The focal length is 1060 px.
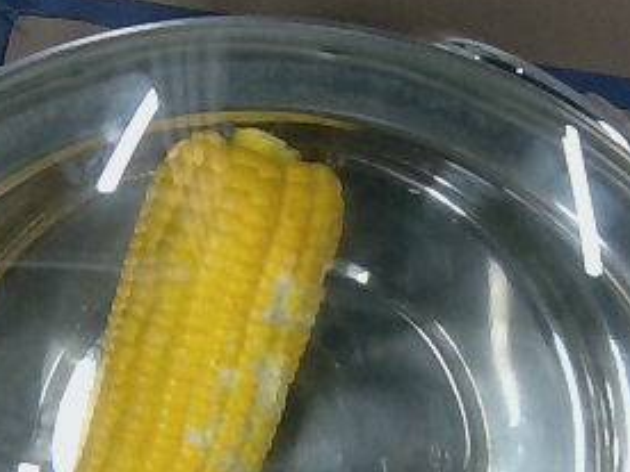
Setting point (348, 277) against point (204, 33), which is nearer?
point (204, 33)

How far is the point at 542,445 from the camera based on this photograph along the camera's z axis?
0.30 meters

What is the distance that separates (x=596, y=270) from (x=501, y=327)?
7.1cm

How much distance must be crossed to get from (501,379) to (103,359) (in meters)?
0.11

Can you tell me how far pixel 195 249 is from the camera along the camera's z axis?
0.25m

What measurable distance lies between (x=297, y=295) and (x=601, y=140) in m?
0.08

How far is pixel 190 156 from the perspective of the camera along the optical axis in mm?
245

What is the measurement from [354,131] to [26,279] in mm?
100

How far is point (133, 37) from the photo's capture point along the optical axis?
0.673 feet

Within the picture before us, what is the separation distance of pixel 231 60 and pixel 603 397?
0.450 ft

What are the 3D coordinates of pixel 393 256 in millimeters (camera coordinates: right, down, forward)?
(22, 6, 300)

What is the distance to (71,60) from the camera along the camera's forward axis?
210 millimetres

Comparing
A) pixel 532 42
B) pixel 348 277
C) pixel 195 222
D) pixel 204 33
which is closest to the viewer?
pixel 204 33

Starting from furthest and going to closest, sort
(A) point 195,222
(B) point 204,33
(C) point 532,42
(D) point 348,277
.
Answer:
(C) point 532,42 > (D) point 348,277 > (A) point 195,222 > (B) point 204,33

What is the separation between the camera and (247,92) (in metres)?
0.22

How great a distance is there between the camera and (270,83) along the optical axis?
218mm

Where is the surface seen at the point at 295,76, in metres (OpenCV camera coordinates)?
(-0.004, -0.033, 0.217)

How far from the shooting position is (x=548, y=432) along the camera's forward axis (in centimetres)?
29.9

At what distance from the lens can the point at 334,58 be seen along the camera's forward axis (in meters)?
0.21

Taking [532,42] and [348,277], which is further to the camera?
[532,42]

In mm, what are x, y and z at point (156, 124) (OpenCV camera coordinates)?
(-34, -24, 226)

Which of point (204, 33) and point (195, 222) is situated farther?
point (195, 222)

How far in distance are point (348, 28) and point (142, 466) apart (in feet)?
0.40
